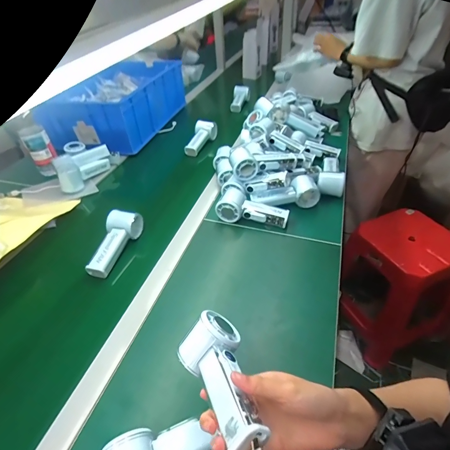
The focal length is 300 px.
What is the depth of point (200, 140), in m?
0.897
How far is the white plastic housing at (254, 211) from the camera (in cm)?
64.1
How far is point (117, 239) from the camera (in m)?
0.572
